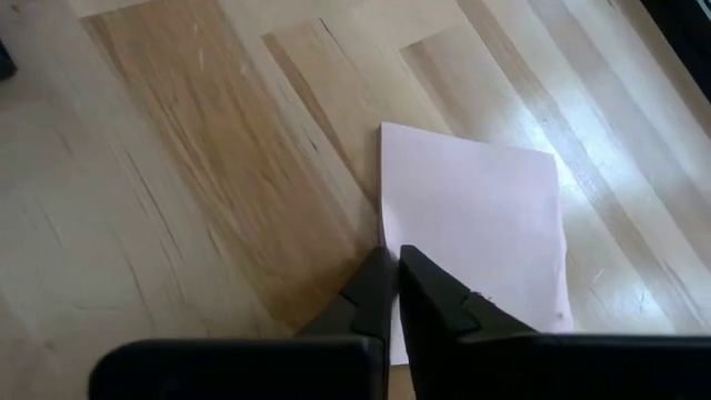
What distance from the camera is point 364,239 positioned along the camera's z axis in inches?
4.42

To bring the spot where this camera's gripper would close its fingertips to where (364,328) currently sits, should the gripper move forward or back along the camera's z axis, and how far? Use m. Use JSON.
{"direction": "back", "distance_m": 0.049}

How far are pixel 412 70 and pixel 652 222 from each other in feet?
0.45

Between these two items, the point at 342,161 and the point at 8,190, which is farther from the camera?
the point at 342,161

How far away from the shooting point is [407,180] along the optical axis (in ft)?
0.41

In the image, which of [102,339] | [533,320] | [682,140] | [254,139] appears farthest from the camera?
[682,140]

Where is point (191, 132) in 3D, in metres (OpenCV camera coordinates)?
(-0.048, -0.019, 0.101)

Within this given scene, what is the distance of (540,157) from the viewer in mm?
151

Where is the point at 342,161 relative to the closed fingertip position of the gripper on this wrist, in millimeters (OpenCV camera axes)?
(-17, -31, 7)

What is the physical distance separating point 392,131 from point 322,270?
5.4 centimetres

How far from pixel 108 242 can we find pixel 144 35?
60 mm

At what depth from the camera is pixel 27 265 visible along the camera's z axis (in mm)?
80

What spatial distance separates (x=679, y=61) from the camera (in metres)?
0.22

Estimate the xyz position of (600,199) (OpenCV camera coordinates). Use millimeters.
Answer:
(106, 0, 159)

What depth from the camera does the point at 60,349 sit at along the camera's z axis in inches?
3.10

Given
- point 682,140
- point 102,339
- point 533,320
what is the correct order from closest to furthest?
point 102,339, point 533,320, point 682,140

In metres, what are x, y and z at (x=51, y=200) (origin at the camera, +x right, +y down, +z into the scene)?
(-0.074, 0.000, 0.085)

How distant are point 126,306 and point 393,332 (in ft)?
0.23

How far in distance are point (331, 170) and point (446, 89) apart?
0.06 meters

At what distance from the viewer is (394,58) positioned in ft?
0.44

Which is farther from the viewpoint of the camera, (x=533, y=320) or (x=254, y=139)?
(x=533, y=320)

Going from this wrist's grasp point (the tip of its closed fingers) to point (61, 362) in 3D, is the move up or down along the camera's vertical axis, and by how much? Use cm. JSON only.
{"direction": "down", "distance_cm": 1.7}

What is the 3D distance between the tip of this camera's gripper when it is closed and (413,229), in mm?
15

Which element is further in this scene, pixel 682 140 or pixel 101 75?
pixel 682 140

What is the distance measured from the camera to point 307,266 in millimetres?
104

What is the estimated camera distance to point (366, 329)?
0.196ft

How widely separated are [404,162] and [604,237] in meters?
0.10
